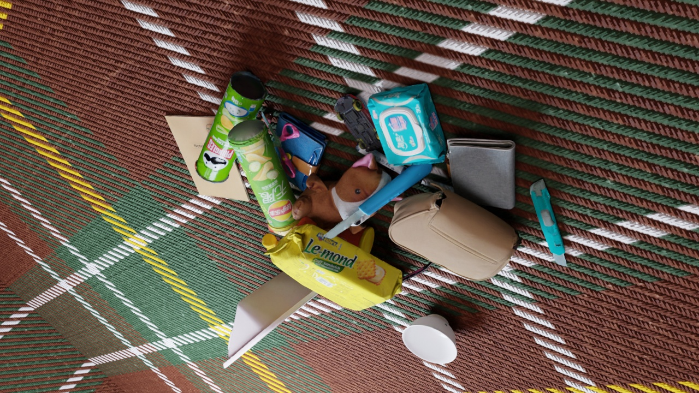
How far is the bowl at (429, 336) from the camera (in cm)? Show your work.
Edges: (402, 339), (455, 339)
Physical size across the line of sight ≈ 11.3 cm
Size in pixels = 455 - 402 = 53 px
Focal length ≈ 500 px
Depth = focal length × physical size / size in pixels = 500 × 11.3 / 53 = 106.6 cm
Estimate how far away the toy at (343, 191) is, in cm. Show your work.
Edges: (366, 154), (329, 228)
Physical size across the line of sight ≈ 14.8 cm
Size in pixels = √((366 - 329)² + (228 - 154)²) = 83 px
Depth = focal length × physical size / size in pixels = 500 × 14.8 / 83 = 89.2 cm
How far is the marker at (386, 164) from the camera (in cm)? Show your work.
Edges: (355, 147), (428, 173)
Physical size across the line of sight ≈ 13.4 cm
Size in pixels = √((428 - 355)² + (173 - 147)²) = 77 px
Depth = focal length × physical size / size in pixels = 500 × 13.4 / 77 = 87.0 cm
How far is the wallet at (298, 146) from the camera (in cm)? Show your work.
Edges: (300, 120), (300, 190)
Physical size across the line of sight ≈ 13.1 cm
Size in pixels = 190 - 120 = 70 px
Depth = focal length × physical size / size in pixels = 500 × 13.1 / 70 = 93.6 cm
